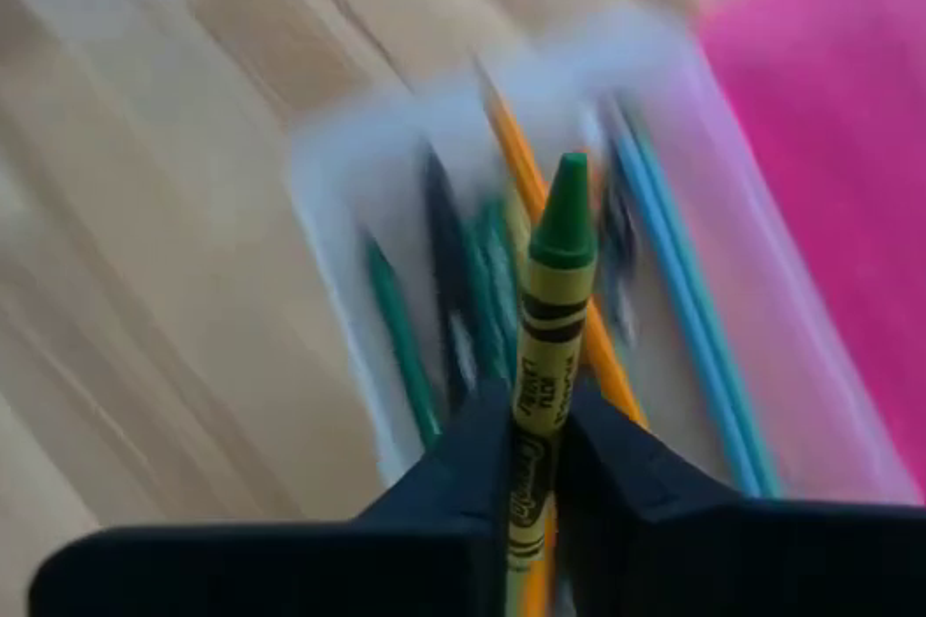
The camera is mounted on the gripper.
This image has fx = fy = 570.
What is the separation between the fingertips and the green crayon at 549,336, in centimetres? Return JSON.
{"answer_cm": 3.9}
